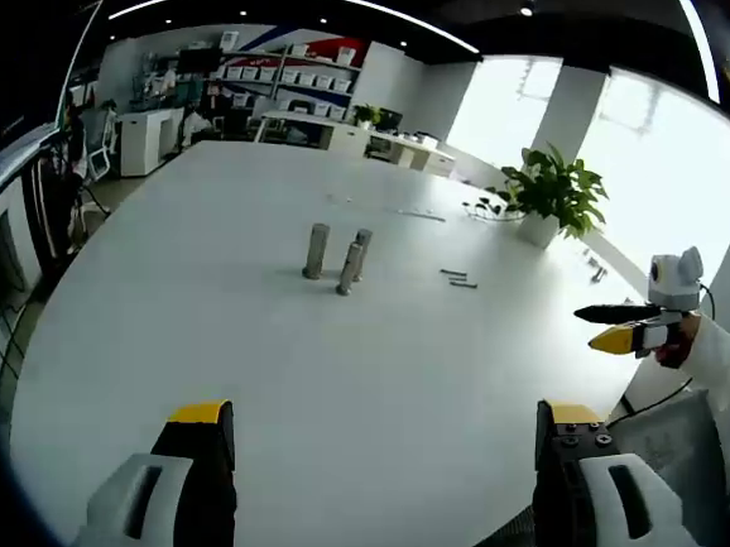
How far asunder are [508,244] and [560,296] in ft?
0.927

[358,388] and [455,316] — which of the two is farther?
[455,316]

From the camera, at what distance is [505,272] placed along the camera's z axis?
0.572 m

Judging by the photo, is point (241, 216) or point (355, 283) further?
point (241, 216)

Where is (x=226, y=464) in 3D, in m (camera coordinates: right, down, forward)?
(-0.047, 0.061, 0.062)

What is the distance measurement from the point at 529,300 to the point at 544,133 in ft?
9.566

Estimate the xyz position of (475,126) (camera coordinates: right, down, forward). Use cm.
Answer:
(166.2, -229.6, 342.2)

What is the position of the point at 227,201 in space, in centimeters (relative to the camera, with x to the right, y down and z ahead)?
(-24.4, -13.0, 41.8)

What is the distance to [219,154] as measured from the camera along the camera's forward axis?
2.186ft

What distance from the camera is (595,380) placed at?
315mm

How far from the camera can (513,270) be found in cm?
60.5

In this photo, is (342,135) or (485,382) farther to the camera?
(342,135)

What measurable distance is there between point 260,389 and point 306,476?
2.93 inches

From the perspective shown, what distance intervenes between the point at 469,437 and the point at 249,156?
86.7 centimetres

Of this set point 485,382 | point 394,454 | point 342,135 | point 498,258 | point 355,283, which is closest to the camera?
point 394,454

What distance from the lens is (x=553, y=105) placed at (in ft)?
6.660

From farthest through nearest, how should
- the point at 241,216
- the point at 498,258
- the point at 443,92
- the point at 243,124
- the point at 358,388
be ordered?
the point at 443,92 → the point at 243,124 → the point at 498,258 → the point at 241,216 → the point at 358,388

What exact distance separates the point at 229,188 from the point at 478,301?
50.8 centimetres

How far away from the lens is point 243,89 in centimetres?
378.6

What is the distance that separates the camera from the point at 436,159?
3.210 m

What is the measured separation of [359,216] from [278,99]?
511.1cm

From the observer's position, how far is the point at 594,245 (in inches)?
68.74

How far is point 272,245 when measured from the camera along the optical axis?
34.7 centimetres
